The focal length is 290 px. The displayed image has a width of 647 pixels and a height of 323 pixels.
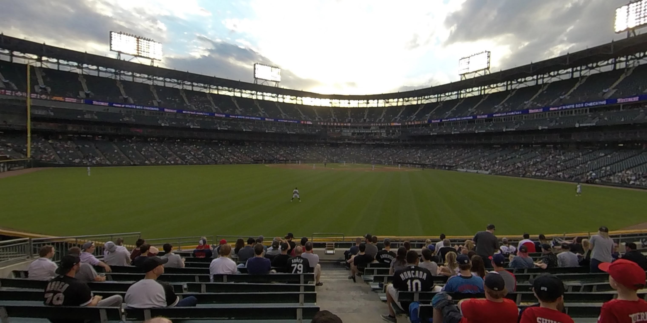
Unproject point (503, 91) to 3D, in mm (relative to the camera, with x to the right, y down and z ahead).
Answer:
(43371, -16811, 69750)

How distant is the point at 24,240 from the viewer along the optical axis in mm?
10133

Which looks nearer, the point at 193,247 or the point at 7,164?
the point at 193,247

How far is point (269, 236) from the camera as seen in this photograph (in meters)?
14.9

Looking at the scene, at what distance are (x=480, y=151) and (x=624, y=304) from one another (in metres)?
68.8

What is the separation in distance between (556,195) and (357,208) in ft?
70.3

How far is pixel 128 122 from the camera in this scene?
201 ft

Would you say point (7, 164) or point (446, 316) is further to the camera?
point (7, 164)

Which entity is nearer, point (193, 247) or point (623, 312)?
point (623, 312)

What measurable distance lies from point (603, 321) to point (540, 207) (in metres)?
24.6

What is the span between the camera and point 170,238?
12.0 meters

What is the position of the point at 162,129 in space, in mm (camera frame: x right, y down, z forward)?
(-37262, -7383, 67312)

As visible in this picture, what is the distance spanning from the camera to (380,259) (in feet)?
27.9

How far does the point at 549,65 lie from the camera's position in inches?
2052

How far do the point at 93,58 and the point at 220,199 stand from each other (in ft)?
181

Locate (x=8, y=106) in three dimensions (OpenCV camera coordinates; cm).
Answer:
(-5044, -888, 4647)

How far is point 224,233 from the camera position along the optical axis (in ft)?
50.6

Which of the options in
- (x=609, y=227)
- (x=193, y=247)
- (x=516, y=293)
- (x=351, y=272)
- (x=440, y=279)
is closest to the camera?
(x=516, y=293)

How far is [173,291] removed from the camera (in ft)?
15.4

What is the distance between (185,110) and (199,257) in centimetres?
7117

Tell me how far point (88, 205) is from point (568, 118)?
66570 mm

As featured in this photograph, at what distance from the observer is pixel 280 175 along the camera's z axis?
41562 millimetres

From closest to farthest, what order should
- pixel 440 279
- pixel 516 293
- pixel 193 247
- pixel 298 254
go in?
pixel 516 293
pixel 440 279
pixel 298 254
pixel 193 247
